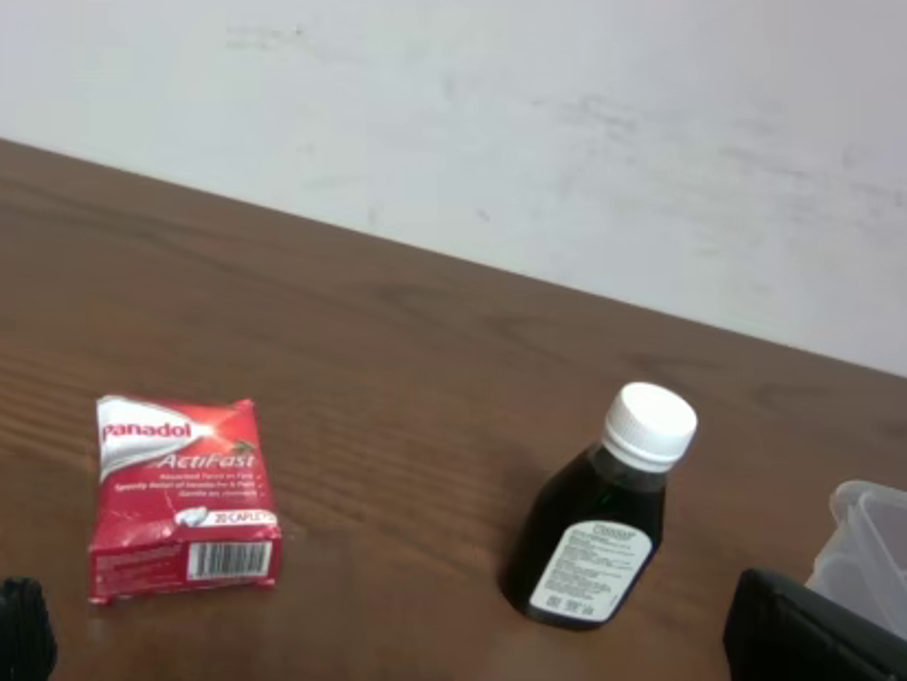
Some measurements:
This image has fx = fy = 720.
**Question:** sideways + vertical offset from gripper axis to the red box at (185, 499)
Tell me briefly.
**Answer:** Shift 7.1 centimeters left and 9.7 centimeters down.

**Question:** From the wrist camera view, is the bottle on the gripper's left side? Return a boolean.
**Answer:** False

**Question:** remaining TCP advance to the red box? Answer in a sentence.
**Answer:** The gripper's remaining advance to be level with the red box is 15.0 centimeters.

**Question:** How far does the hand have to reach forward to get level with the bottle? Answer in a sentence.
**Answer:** The axial distance from the jaws to the bottle is 14.7 centimeters.

